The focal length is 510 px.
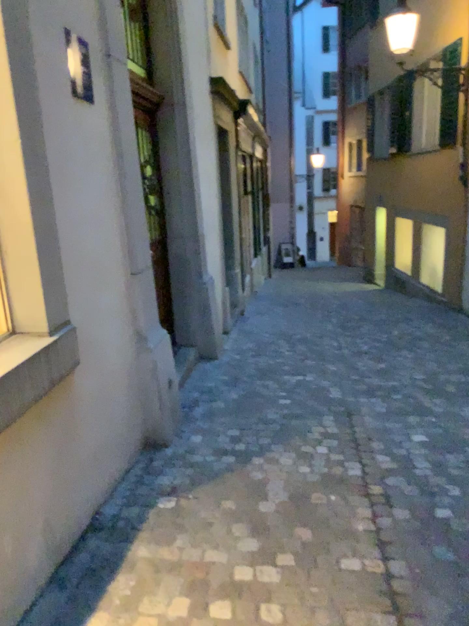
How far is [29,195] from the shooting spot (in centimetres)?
190

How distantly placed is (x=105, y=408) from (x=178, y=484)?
56cm

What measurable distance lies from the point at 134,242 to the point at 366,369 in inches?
105

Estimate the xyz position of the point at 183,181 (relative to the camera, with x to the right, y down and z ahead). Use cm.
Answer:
(-46, -115, 475)

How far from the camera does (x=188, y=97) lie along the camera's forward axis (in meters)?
4.63

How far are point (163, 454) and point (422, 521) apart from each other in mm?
1469

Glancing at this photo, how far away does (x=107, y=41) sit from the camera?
2727 millimetres

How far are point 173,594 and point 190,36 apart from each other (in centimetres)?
438

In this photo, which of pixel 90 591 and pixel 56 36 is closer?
pixel 90 591

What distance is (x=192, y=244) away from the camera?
16.0 ft

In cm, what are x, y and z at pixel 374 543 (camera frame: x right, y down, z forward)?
(60, 101, 219)

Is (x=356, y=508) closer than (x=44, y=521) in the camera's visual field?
No

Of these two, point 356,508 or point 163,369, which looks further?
point 163,369

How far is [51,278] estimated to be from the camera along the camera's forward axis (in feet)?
6.76

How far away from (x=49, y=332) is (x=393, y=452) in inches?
83.2

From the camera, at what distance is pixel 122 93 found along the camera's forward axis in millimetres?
2877

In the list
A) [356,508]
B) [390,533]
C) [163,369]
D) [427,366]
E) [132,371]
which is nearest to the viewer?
[390,533]

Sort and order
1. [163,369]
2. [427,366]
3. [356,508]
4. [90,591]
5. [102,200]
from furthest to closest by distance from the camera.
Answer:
[427,366] → [163,369] → [102,200] → [356,508] → [90,591]

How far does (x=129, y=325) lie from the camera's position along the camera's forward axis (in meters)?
3.01

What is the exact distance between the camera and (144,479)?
276 cm

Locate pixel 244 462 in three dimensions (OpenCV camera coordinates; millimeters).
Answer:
(62, 898, 2959)

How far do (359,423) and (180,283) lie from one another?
2224 mm

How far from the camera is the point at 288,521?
7.73 ft
